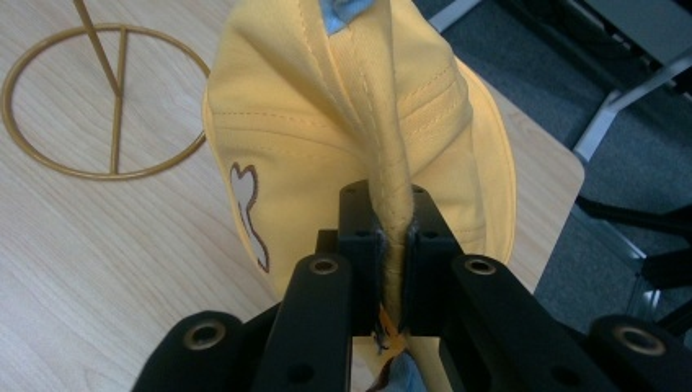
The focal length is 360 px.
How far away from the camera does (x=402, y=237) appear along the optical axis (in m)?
0.088

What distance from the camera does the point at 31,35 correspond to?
304mm

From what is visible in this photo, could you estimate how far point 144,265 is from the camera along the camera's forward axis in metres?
0.260

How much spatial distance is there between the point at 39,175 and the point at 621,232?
1538 mm

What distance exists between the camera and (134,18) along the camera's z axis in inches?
13.30

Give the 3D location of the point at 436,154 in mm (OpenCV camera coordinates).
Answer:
(34, -16, 134)

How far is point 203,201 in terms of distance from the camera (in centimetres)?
28.9

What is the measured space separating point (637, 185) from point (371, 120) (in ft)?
5.539

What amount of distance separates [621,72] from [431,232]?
2039 millimetres

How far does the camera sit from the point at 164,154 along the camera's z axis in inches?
11.63

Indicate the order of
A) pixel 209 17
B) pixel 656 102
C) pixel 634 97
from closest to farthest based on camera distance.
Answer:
pixel 209 17 < pixel 634 97 < pixel 656 102

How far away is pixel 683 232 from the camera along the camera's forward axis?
101.1cm

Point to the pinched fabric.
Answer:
(390, 237)

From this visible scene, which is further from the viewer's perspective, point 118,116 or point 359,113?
point 118,116

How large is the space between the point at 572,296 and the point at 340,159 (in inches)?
48.90

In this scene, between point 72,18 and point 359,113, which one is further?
point 72,18

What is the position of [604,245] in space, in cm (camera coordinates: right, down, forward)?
(88.3, 17.1, 119.9)

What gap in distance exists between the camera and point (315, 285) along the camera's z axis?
0.066 m
